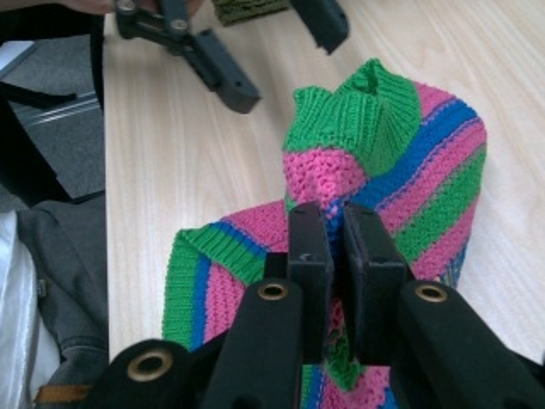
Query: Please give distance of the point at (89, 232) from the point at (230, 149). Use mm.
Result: approximately 171 millimeters
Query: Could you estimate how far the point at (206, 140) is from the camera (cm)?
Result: approximately 26.3 centimeters
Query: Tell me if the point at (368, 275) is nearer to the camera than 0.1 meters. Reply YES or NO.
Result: YES
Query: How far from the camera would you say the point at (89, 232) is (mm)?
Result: approximately 340 millimeters
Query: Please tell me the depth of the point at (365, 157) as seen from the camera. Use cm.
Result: approximately 12.9 centimeters
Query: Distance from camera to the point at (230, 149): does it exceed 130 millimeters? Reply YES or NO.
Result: YES
